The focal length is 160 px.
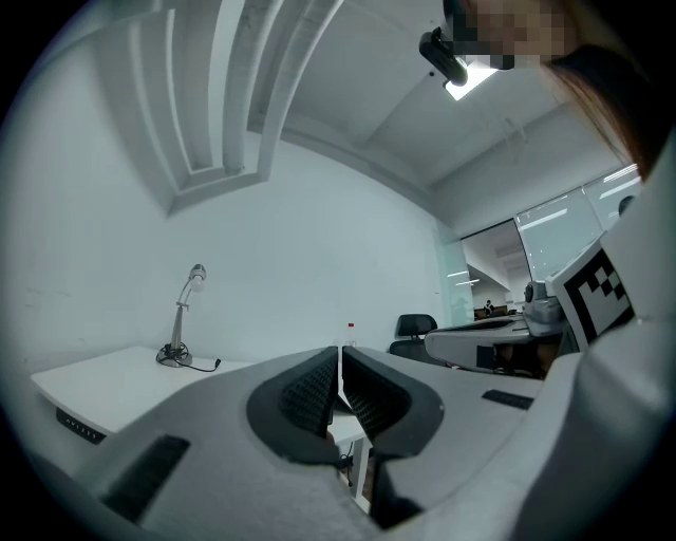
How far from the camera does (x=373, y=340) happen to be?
3.546 feet

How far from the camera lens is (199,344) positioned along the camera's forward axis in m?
0.592

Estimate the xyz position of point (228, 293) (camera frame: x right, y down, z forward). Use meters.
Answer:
(-0.581, 0.124, 0.733)

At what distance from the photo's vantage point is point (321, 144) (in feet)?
5.087

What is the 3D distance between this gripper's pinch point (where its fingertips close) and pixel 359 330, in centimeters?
101.5

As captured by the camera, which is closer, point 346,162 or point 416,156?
point 346,162

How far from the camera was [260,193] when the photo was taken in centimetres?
95.0

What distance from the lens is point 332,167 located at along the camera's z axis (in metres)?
1.336

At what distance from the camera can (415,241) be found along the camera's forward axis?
166.1 centimetres

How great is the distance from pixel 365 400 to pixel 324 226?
1123 millimetres

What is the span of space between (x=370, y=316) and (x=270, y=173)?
1.281m

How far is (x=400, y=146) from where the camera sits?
206.9 cm

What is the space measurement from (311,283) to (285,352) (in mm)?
425

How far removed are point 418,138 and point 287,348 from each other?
3.088 m

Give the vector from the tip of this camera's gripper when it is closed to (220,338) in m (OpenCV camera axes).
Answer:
(-0.607, 0.294, 0.544)

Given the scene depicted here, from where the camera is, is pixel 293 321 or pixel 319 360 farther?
pixel 293 321

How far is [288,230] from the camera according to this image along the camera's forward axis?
0.983 meters

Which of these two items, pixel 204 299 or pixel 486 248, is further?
pixel 486 248

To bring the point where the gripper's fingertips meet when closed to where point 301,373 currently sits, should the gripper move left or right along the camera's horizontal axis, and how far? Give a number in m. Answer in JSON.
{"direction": "left", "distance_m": 0.027}

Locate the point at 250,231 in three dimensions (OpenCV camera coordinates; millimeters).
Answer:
(-529, -225, 866)

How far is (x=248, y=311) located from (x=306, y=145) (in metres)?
1.700

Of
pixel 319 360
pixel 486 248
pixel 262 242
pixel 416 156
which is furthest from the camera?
pixel 486 248

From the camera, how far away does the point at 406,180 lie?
222.5 centimetres

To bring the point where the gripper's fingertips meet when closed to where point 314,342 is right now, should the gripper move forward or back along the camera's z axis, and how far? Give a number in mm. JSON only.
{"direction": "forward", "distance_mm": 774}

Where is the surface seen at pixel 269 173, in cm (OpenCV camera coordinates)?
(-47.6, -65.5, 94.3)

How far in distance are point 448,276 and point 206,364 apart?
243.9 centimetres

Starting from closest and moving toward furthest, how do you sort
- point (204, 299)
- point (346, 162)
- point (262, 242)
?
point (204, 299), point (262, 242), point (346, 162)
